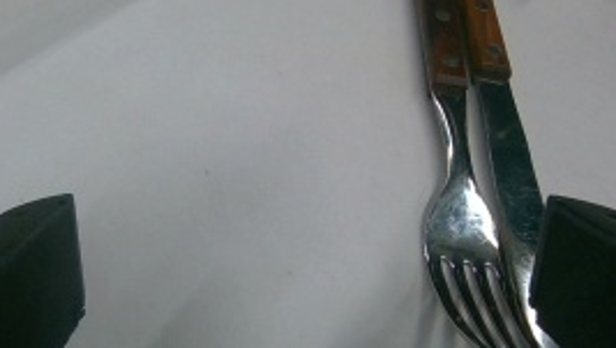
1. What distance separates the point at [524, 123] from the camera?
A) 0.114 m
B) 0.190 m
B
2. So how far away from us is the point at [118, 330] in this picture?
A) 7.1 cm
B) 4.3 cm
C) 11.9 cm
C
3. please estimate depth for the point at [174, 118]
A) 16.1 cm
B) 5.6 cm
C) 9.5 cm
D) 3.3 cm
A
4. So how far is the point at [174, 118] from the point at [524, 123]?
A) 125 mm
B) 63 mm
A
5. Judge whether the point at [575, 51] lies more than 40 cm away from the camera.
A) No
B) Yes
A
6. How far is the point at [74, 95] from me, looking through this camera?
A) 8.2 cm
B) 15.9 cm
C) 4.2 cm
B
